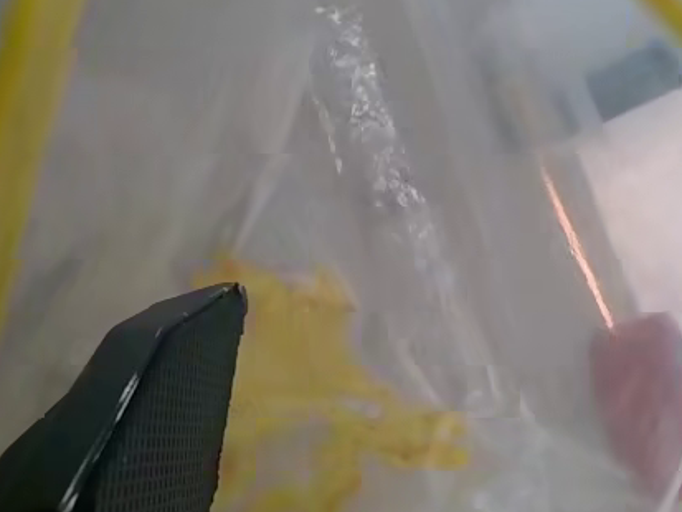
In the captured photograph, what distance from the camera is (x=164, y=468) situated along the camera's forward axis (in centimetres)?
7.5

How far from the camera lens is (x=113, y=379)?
2.77 inches

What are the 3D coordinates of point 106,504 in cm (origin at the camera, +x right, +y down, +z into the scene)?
(-2.2, 2.3, 6.3)

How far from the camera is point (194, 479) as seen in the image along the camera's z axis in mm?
83

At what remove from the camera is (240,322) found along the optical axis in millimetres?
108

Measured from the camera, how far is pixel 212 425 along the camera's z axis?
0.302 ft

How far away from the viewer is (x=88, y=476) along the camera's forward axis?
6.2 centimetres

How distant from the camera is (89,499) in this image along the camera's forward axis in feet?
0.201

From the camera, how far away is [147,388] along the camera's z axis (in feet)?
0.233

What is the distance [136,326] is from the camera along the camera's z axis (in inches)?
3.09
